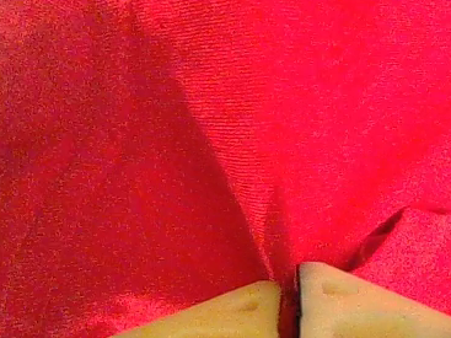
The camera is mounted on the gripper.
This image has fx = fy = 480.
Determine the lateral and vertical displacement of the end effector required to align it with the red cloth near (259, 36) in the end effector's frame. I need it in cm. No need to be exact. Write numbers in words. one centimetre to the left, three centimetres up
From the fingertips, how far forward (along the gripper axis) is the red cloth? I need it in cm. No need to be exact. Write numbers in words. six centimetres
